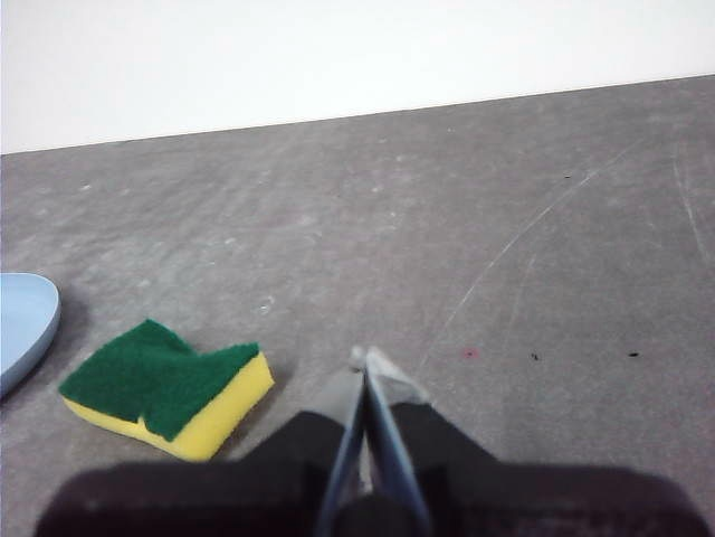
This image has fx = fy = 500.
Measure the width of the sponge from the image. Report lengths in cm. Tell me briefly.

About 6.1 centimetres, judging by the image.

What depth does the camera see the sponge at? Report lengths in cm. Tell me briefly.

27.8 centimetres from the camera.

